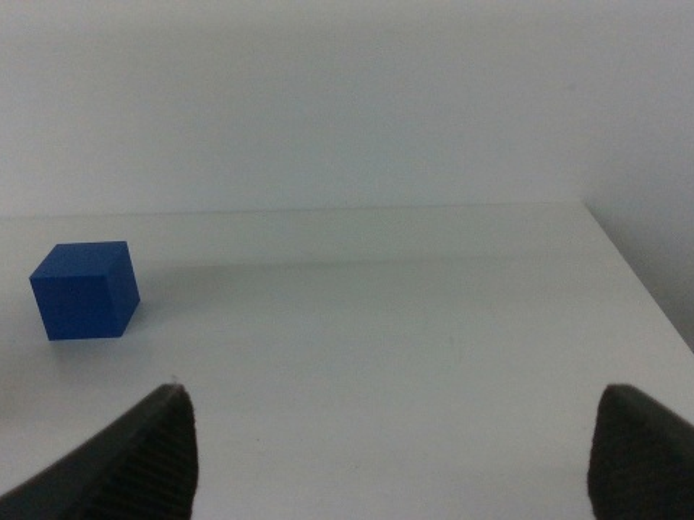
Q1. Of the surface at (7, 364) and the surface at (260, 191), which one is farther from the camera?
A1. the surface at (260, 191)

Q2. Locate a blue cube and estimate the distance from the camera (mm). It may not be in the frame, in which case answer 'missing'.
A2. (86, 289), 438 millimetres

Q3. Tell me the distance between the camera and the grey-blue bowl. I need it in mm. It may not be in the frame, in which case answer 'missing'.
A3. missing

